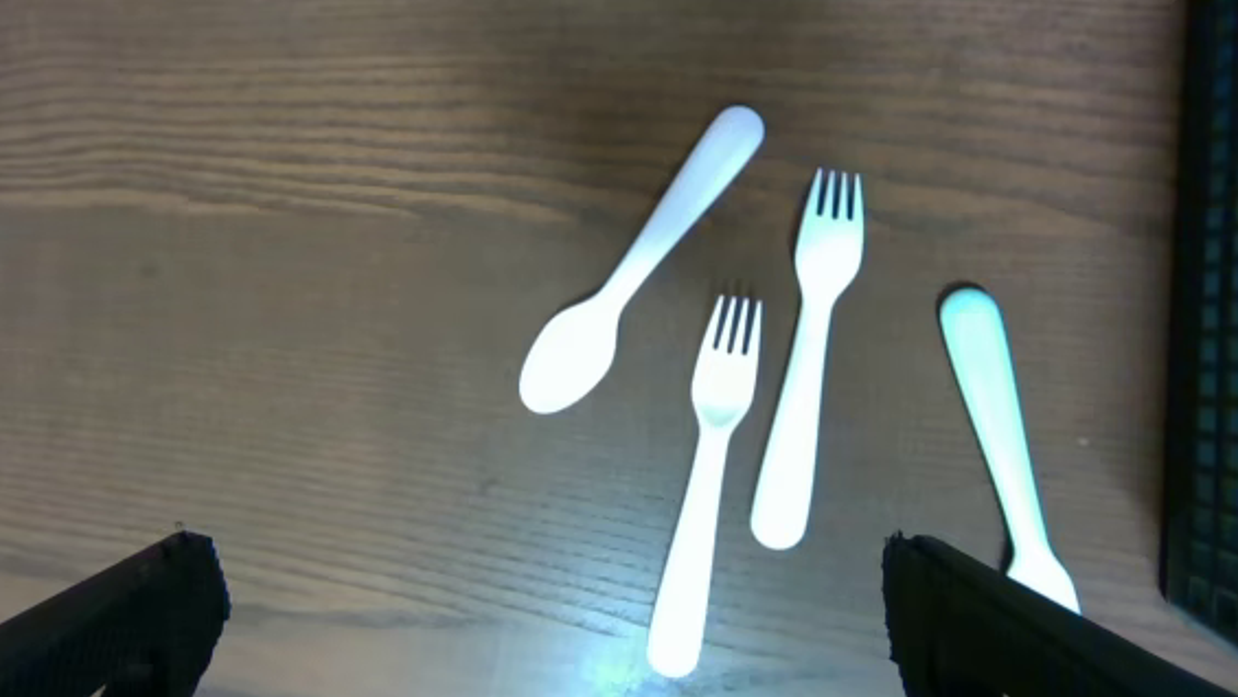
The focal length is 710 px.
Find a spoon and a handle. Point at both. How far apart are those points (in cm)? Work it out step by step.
Spoon: pixel (575, 345), depth ≈ 31.5 cm
Handle: pixel (730, 139), depth ≈ 31.0 cm
Gap in the image plane ≈ 11.3 cm
Depth gap = 31.5 - 31.0 = 0.5 cm
Straight-line distance = √(gap in the image plane² + depth gap²) = √(11.3² + 0.5²) = 11.3 cm
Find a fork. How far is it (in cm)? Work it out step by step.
Position in the image: (833, 220)
Edge pixels: (770, 545), (844, 174)
Size in the image = √((844 - 770)² + (545 - 174)²) = 378 px
True size ≈ 16.0 cm
Depth = focal length · true size / size in the image = 710 · 16.0 / 378 = 30.1 cm
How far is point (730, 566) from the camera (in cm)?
29.9
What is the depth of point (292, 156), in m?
0.35
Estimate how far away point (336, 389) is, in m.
0.34
